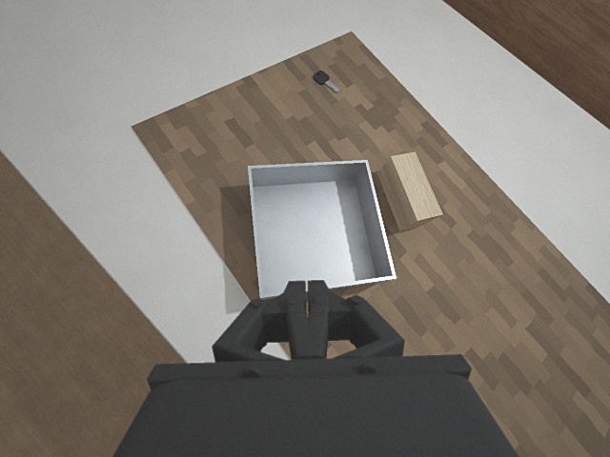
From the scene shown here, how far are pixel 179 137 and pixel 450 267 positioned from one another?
390 millimetres

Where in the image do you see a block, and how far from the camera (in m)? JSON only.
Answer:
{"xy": [408, 191], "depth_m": 0.311}

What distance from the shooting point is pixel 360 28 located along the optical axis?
452 mm

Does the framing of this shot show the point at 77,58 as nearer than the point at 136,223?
No

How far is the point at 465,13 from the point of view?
57.2 centimetres

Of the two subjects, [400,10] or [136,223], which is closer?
[136,223]

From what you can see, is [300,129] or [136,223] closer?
[136,223]

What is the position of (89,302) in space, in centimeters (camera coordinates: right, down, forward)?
(-82.0, 28.1, 97.8)

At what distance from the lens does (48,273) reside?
38.85 inches

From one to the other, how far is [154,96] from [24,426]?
120.3 centimetres

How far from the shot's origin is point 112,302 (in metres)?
0.99

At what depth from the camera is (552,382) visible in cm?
30.9

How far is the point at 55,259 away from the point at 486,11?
1.55 m

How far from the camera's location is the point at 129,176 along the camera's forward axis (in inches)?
12.26

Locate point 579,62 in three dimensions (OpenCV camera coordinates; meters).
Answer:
(0.535, -0.325, 0.502)

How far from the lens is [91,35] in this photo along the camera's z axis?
36.5 centimetres

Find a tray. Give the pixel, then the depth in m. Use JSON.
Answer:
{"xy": [317, 226], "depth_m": 0.322}

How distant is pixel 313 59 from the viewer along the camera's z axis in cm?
41.0

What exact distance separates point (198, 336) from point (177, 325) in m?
0.03

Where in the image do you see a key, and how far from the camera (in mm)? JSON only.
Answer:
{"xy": [324, 80], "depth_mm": 395}
